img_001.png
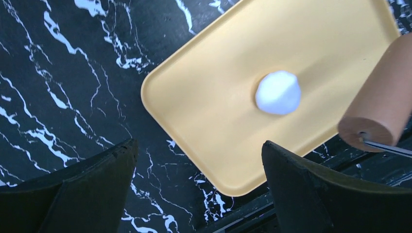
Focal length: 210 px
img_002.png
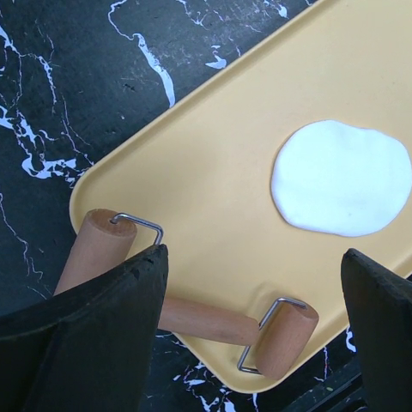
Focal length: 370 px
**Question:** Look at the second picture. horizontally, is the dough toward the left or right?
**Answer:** Right

